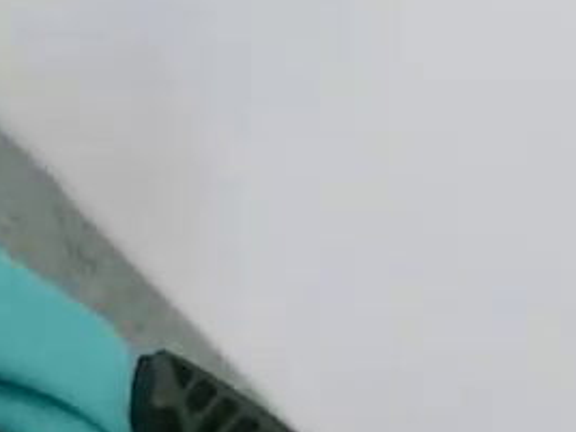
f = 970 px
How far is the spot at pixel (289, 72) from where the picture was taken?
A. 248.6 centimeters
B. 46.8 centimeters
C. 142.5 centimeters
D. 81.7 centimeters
B
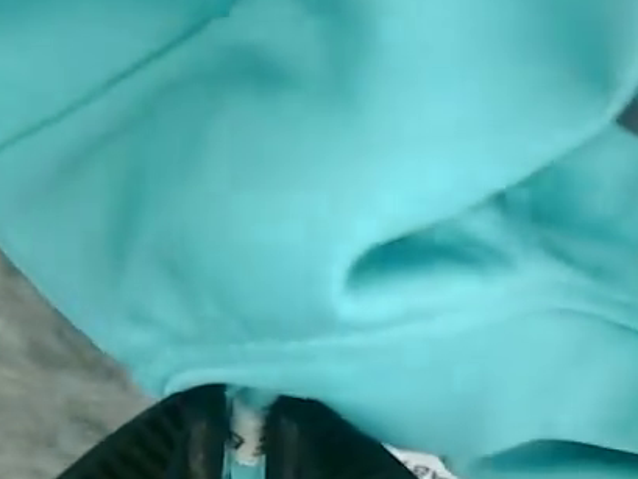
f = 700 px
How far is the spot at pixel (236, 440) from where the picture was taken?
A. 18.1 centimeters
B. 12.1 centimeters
B
